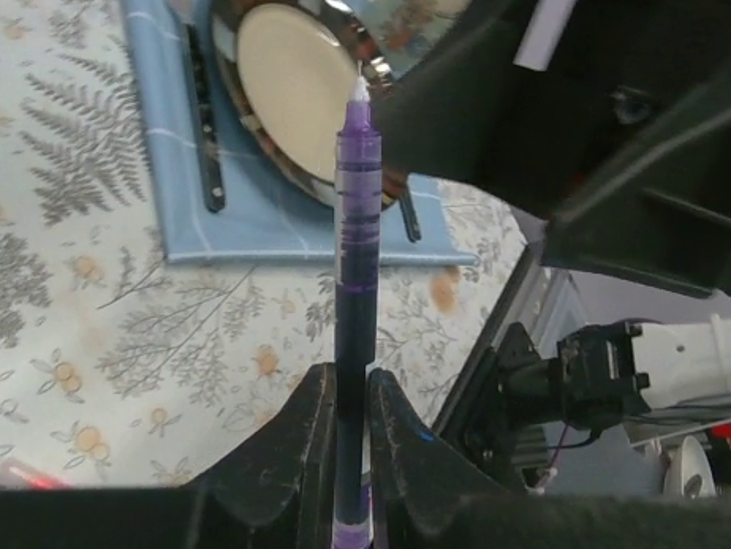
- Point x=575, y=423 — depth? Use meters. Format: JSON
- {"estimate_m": 0.561}
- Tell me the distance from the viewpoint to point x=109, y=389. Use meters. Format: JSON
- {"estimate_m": 0.329}
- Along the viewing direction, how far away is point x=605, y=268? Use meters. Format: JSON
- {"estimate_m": 0.165}
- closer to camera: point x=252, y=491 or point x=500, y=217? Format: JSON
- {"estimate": "point x=252, y=491"}
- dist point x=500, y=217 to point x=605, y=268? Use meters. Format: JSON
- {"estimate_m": 0.609}
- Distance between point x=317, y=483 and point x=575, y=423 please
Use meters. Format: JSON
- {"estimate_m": 0.521}
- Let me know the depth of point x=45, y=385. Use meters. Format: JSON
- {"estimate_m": 0.305}
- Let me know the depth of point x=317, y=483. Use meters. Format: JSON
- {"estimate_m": 0.090}
